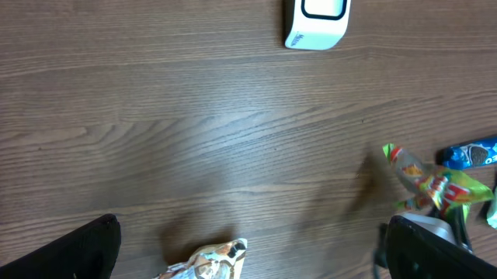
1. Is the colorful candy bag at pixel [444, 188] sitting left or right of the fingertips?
right
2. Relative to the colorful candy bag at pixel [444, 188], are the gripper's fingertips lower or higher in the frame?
lower
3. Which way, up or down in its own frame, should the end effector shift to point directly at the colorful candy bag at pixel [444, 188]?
down
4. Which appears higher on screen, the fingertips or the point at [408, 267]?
the fingertips
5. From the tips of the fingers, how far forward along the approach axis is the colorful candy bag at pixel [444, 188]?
194 millimetres
